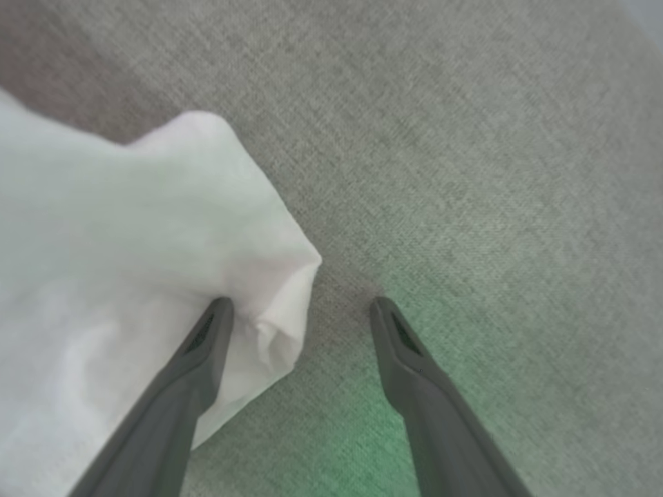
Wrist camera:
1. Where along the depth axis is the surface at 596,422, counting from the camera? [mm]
132
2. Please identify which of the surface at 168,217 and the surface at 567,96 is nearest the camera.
surface at 168,217
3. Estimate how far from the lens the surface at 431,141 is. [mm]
111
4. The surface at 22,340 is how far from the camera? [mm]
73
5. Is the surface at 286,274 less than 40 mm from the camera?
nope
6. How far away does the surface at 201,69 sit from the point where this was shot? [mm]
89
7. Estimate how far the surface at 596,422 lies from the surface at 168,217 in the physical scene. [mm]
162
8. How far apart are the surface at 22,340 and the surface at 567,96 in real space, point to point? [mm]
186
